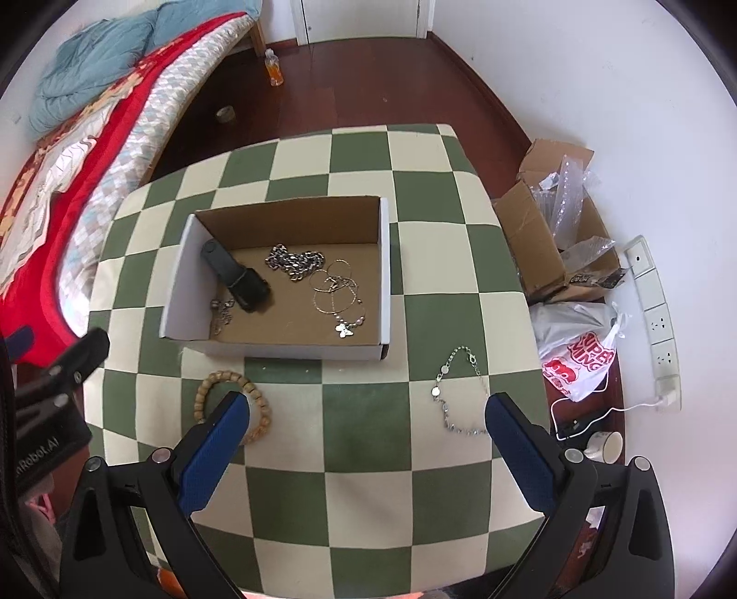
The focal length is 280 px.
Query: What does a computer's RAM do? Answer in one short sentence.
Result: RAM temporarily holds the data and programs a computer is currently using.
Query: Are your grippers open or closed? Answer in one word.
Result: Open
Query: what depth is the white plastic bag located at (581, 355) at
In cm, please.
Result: 48.6 centimetres
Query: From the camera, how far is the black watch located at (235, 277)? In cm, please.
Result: 22.2 centimetres
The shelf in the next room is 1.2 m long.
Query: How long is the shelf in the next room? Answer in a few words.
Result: 1.2 m long
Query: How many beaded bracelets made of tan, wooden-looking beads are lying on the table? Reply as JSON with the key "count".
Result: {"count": 1}
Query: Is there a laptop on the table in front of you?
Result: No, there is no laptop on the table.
